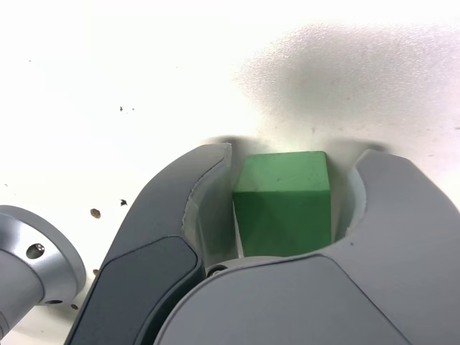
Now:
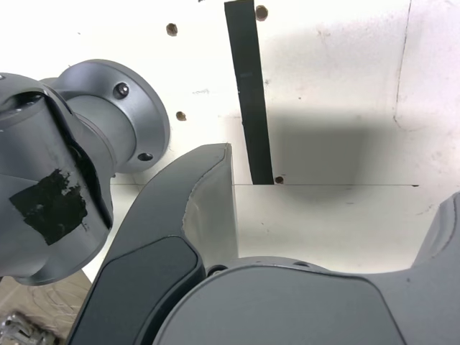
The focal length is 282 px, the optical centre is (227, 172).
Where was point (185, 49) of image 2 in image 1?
[106, 230]
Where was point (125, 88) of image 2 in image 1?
[41, 248]
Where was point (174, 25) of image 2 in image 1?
[97, 211]
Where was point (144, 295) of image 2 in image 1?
on the gripper
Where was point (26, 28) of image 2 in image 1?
out of view
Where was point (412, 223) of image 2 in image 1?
out of view
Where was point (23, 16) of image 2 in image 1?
out of view
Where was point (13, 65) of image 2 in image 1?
out of view
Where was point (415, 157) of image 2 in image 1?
out of view
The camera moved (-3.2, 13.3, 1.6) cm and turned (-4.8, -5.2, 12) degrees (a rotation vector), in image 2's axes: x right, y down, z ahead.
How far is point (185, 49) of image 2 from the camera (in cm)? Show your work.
In image 1: (106, 230)
Lens distortion: small
With the camera's turn undone = (106, 230) rotated by (4.8, 5.2, -12) degrees = (148, 224)
Parallax in y = 224 - 49 = 175 px
Pixels from centre = 224 - 172 = 52 px
Depth = (focal length * move down - pixels from centre * move ahead) / parallax = (282 * 13.3 - 52 * 1.6) / 175 = (3750.6 - 83.2) / 175 = 3667.4 / 175 = 21.0 cm
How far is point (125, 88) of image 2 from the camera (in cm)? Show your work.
In image 1: (41, 248)
Lens distortion: small
With the camera's turn undone = (41, 248) rotated by (4.8, 5.2, -12) degrees = (95, 252)
Parallax in y = 252 - 88 = 164 px
Pixels from centre = 252 - 172 = 80 px
Depth = (focal length * move down - pixels from centre * move ahead) / parallax = (282 * 13.3 - 80 * 1.6) / 164 = (3750.6 - 128) / 164 = 3622.6 / 164 = 22.1 cm
